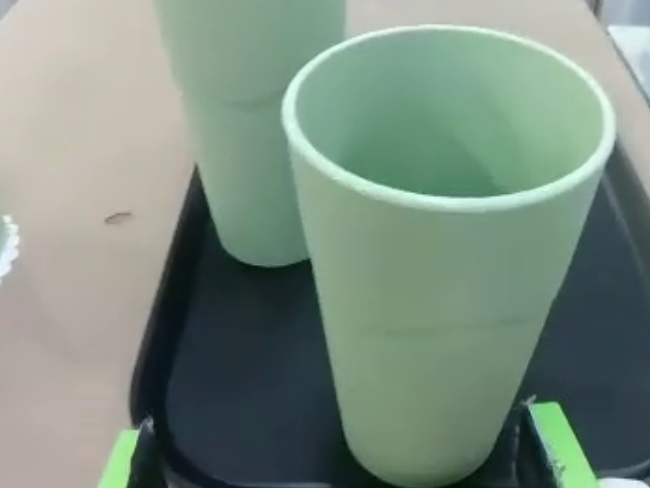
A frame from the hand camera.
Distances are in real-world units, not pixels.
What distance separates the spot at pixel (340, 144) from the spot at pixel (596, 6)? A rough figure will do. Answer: Around 230 centimeters.
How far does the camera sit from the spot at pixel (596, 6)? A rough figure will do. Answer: Around 215 centimeters.
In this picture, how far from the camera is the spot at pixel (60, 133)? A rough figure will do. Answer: 46 centimeters or so.
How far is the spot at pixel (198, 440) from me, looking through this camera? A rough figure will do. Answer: 28 centimeters.
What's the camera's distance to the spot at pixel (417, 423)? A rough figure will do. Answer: About 22 centimeters.
